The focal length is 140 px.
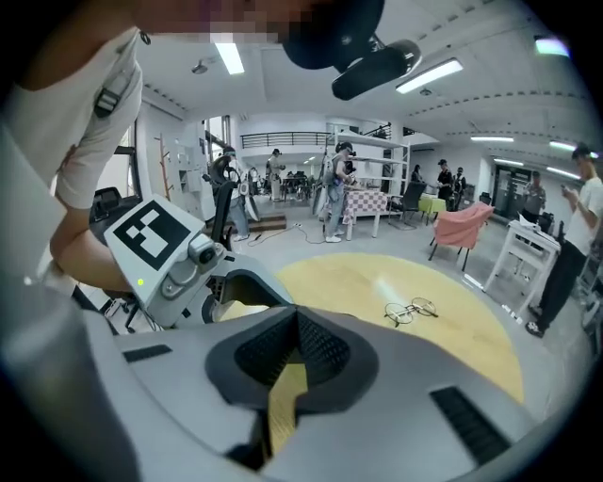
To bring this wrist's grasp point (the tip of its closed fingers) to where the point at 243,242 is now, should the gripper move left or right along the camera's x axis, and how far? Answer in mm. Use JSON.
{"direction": "left", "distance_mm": 999}

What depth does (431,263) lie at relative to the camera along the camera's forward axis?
149.1 cm

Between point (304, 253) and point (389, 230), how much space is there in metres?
1.892

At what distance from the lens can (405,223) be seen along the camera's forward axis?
2.890m

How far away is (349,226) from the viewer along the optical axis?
2239 millimetres

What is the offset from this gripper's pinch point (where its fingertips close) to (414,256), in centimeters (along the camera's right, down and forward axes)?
(163.9, 21.1, 158.4)

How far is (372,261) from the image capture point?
404 mm

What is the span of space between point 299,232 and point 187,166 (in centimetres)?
255.6

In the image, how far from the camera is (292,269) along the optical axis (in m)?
0.390

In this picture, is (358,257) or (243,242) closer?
(358,257)

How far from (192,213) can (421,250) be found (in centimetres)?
408.8

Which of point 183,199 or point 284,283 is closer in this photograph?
point 284,283

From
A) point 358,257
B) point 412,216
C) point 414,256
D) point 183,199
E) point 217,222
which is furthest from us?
point 412,216

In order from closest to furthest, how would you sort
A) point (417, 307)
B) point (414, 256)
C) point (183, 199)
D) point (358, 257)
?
point (417, 307) < point (358, 257) < point (414, 256) < point (183, 199)

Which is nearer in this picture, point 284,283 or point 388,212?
point 284,283

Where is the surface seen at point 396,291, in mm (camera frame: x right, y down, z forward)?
(228, 126, 285)

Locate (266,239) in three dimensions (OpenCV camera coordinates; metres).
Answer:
(-0.600, 0.028, 2.504)

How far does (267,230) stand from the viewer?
2874 millimetres

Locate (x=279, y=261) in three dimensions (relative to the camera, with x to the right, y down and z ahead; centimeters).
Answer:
(-27.0, 31.1, 186.7)

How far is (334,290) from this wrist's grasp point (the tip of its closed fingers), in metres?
0.233

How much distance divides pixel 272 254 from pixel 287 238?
0.559m

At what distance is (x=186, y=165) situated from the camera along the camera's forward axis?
2077mm

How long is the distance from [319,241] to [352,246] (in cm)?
54.0

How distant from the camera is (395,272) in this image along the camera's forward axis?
0.346m

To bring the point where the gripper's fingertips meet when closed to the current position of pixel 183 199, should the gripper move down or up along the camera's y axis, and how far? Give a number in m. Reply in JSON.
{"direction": "up", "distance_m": 0.758}

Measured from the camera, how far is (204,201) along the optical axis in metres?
2.770

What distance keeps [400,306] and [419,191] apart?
10.365 ft
